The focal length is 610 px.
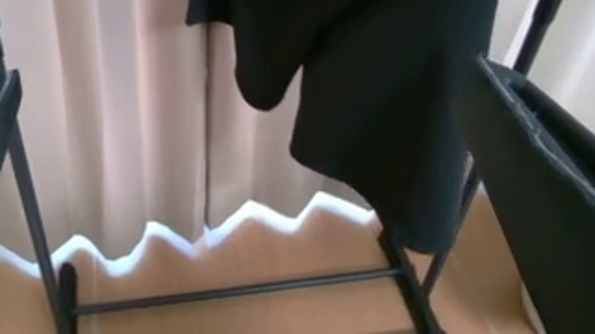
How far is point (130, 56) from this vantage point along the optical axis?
1.05 m

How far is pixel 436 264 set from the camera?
130.4 centimetres

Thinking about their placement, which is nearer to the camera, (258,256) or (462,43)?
(462,43)

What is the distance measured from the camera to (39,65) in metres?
1.02

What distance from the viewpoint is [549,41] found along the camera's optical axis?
4.342ft

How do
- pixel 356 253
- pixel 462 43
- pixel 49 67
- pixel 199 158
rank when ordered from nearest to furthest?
1. pixel 462 43
2. pixel 49 67
3. pixel 199 158
4. pixel 356 253

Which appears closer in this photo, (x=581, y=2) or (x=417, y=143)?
(x=417, y=143)

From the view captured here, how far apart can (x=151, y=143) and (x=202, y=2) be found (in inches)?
17.36

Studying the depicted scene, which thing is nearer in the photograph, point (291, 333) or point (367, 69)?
point (367, 69)

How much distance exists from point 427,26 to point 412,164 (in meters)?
0.16

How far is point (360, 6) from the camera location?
0.67 metres

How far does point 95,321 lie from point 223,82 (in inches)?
23.55

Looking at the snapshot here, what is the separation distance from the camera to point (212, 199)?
1375mm

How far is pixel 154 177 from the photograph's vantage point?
4.346ft

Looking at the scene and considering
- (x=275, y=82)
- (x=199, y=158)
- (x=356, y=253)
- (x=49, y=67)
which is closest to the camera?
(x=275, y=82)

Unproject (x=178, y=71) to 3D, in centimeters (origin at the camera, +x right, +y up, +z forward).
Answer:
(-22.0, 17.7, 109.7)

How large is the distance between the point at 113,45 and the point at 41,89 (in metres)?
0.18

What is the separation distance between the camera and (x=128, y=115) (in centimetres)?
114.8

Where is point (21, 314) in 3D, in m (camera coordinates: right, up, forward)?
(-0.605, -0.327, 1.279)

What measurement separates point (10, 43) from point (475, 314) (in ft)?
3.67

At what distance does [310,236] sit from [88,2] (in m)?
0.82

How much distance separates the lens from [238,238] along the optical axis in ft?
4.90

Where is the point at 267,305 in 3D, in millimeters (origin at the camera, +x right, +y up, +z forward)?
(-71, -303, 1380)
